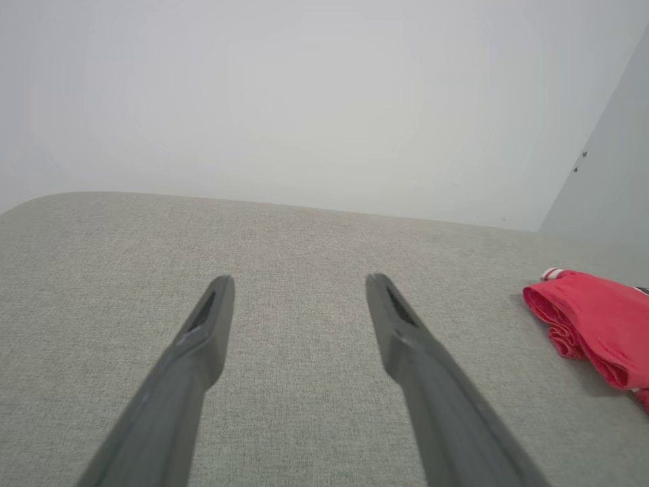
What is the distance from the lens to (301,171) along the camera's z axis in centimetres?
66.9

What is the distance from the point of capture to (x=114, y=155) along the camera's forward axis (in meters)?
0.590

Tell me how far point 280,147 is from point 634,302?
54.9cm

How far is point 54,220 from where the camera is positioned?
1.256ft

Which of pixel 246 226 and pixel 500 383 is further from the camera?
pixel 246 226

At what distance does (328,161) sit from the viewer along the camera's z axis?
2.191 feet

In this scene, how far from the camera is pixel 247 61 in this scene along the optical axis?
54.6 cm

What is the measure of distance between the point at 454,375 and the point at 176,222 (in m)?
0.402

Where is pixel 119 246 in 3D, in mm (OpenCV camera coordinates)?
(-222, 3, 344)

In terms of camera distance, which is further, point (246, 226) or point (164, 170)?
point (164, 170)

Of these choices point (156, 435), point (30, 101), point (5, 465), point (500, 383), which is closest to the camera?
point (156, 435)

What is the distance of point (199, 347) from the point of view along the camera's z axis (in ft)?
0.259

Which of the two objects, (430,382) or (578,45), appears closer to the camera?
(430,382)

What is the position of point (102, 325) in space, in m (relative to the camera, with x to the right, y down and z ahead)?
(-0.174, 0.065, 0.250)

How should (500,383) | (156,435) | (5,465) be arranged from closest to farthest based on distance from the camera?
(156,435), (5,465), (500,383)

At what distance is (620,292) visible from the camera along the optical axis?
0.338 m

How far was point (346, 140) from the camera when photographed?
652 mm

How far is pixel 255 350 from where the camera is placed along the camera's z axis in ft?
0.828

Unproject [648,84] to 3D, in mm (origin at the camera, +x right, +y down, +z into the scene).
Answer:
(658, -322, 671)

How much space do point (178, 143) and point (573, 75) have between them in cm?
78.3

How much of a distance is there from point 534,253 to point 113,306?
0.518 metres

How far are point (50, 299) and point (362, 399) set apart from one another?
0.269 meters

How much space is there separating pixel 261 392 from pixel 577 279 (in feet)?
1.080
